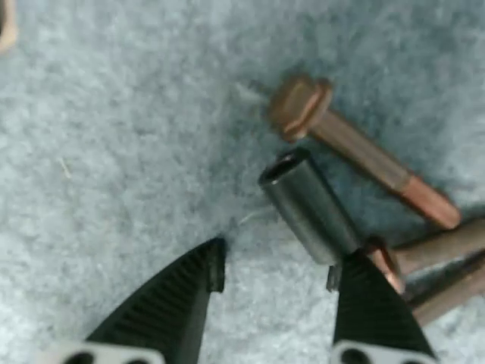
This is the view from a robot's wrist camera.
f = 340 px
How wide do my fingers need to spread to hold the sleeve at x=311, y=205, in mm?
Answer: 18 millimetres
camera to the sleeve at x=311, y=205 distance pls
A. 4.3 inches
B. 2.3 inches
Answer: A
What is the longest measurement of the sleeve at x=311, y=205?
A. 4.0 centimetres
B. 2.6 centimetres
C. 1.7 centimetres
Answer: A
